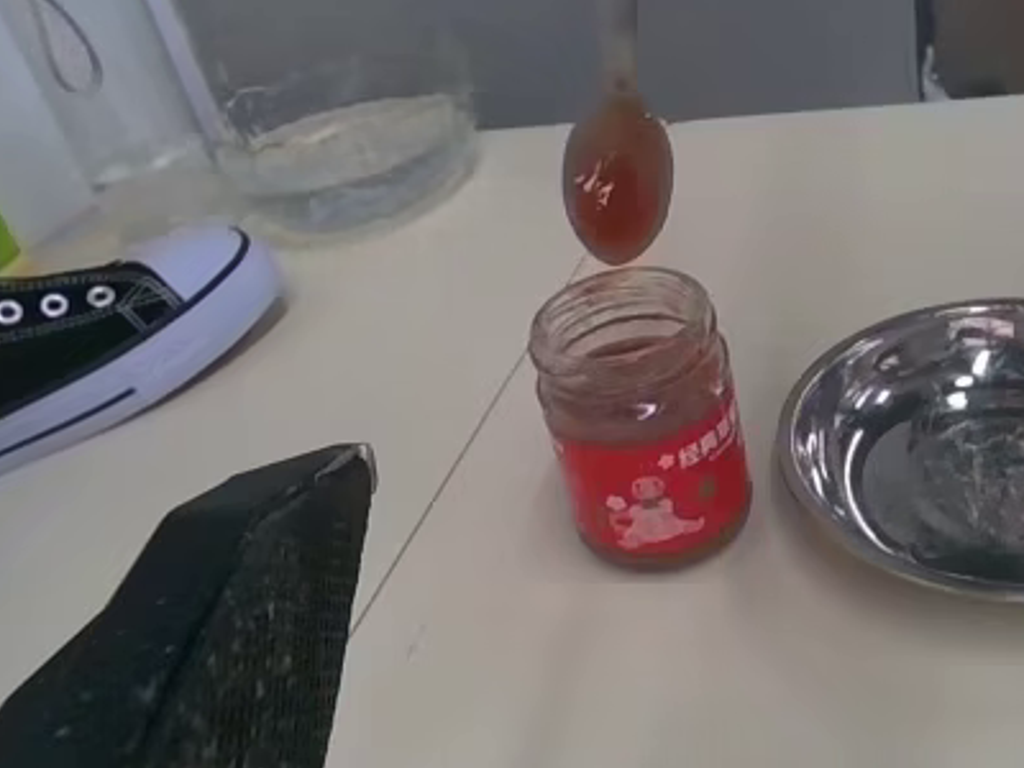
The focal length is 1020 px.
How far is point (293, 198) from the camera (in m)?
0.556
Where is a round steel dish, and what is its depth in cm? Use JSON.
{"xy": [930, 436], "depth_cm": 33.0}
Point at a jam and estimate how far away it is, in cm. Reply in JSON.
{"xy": [605, 410], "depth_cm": 27.5}
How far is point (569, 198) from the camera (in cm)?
26.8
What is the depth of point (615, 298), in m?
0.292
